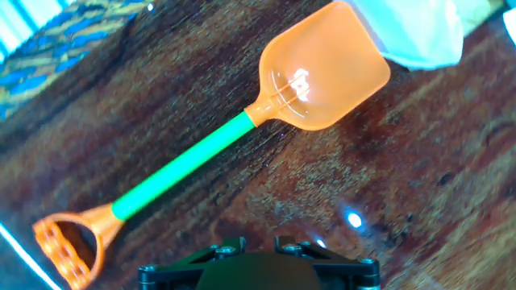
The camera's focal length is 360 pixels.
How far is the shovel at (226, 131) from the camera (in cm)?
35.6
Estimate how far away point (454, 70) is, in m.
0.388
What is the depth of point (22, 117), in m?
0.390
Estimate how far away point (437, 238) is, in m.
0.394
